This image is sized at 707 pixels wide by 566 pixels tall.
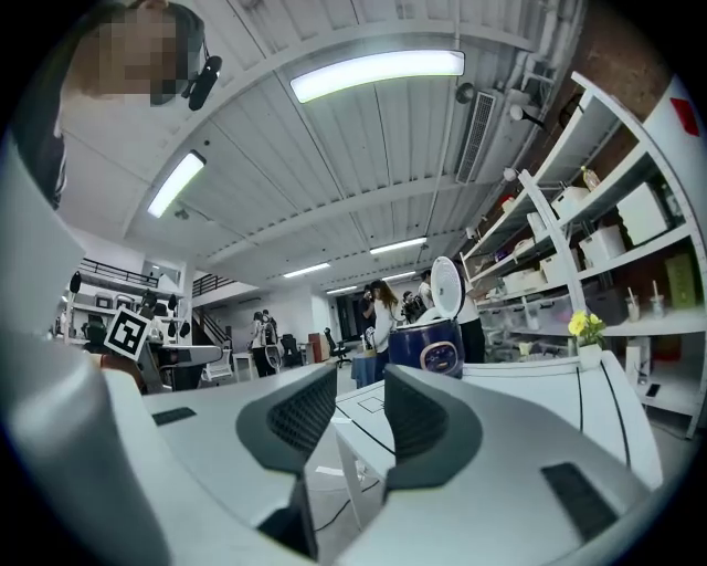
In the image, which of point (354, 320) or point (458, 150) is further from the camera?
point (354, 320)

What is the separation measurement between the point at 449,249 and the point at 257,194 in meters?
5.013

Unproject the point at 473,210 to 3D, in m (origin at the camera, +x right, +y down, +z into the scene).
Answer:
(2.427, -1.563, 2.935)

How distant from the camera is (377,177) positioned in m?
2.041

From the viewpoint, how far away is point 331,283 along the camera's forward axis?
534.4cm

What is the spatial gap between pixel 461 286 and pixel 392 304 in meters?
1.186

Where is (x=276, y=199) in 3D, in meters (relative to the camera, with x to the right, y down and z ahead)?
(-1.159, -1.216, 2.092)

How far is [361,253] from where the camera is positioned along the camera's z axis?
14.169 ft

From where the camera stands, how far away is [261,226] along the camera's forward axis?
2538 millimetres

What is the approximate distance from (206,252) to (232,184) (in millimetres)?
2111

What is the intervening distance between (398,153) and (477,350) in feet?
9.120

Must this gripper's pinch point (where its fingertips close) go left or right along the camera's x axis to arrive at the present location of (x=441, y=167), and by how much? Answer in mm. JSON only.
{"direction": "right", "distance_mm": 1022}

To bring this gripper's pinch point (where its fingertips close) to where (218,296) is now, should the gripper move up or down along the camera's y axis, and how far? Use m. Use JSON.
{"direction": "down", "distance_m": 0.380}

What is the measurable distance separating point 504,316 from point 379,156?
2.499 meters

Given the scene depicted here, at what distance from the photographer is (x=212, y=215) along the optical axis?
1.979 metres

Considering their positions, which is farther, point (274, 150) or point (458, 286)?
point (274, 150)

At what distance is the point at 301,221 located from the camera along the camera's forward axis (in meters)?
2.460

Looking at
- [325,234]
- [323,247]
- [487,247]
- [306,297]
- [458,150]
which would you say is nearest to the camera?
[458,150]

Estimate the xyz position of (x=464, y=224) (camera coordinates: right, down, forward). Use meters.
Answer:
(2.587, -1.455, 3.530)

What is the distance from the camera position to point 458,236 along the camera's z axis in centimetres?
395.5

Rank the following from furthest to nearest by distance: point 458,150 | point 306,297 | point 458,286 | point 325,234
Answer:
point 306,297 → point 325,234 → point 458,150 → point 458,286

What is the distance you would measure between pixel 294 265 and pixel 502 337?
4644 mm

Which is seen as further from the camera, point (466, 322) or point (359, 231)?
point (359, 231)

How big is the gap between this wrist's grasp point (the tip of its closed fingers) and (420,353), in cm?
48.9

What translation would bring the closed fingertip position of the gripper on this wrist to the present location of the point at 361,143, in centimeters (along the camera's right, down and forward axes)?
(4.8, -161.1, 140.5)

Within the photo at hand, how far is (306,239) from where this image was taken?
3261 mm

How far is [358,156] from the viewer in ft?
5.514
